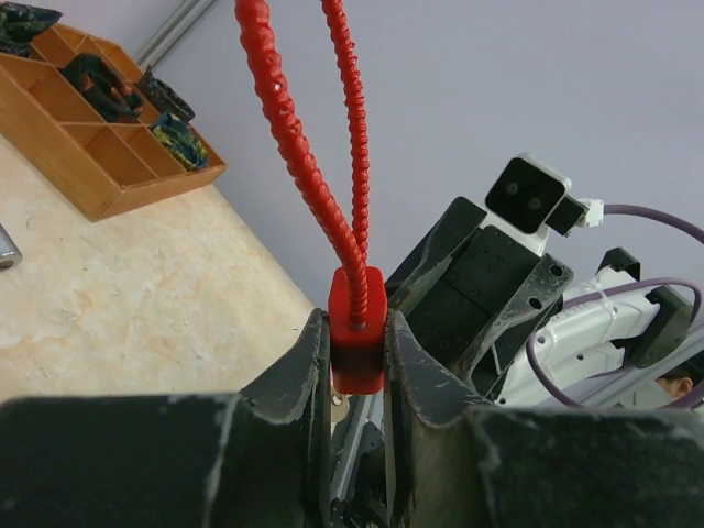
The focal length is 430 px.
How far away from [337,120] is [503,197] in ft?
1.803

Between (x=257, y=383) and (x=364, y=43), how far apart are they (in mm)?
786

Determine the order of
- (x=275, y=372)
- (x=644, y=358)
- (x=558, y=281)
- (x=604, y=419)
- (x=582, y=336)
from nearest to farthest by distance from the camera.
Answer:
(x=604, y=419)
(x=275, y=372)
(x=558, y=281)
(x=582, y=336)
(x=644, y=358)

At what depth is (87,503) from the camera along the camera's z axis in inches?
1.15

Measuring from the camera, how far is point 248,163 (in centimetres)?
81.2

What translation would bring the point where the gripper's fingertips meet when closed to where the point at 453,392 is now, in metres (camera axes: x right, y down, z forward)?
(0.017, 0.004, -0.070)

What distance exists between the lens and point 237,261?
0.649m

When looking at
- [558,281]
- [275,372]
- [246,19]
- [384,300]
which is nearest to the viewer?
[246,19]

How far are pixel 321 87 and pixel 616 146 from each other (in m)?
0.521

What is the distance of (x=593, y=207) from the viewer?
0.949 ft

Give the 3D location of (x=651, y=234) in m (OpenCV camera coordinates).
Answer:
(0.511, -0.052, 0.740)

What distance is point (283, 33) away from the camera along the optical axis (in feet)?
2.520

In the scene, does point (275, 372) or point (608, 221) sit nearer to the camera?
point (275, 372)

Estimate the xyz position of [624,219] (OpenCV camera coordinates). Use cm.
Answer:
(46.5, -7.9, 74.3)

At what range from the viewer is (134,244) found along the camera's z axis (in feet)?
1.546

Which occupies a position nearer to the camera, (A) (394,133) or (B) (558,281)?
(B) (558,281)

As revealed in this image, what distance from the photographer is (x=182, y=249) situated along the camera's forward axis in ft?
1.790

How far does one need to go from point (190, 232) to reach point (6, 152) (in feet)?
0.733

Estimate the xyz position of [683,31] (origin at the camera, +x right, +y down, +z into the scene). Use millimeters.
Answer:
(524, -375, 684)

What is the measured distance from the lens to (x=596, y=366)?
18.39 inches

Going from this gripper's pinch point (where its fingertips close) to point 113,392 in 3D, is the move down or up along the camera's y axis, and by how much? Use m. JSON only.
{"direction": "down", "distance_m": 0.079}

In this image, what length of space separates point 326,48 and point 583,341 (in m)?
0.637

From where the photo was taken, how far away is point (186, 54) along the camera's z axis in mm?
799

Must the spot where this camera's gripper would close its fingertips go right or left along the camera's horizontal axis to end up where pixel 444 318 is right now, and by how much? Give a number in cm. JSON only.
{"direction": "right", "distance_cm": 5.2}

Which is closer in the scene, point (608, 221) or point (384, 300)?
point (384, 300)

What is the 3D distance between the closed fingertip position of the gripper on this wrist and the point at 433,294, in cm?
12.5

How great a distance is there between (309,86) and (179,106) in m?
0.230
